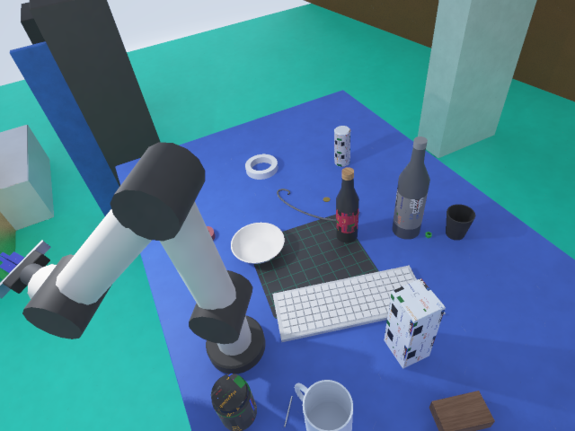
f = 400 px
- Length of the straight line joining the jar near (234, 402) and the box near (412, 322)?
- 14.0 inches
- Depth of the mug near (326, 406) from the viewer?
- 31.8 inches
- Does the camera see the surface at (209, 378) at a greater distance than the jar near (234, 402)?
- yes
- Is the surface at (107, 182) in front of the box near (412, 322), as seen from the camera?
- no
- How far off is the cup near (458, 215) from the surface at (306, 292)?
- 18.6 inches
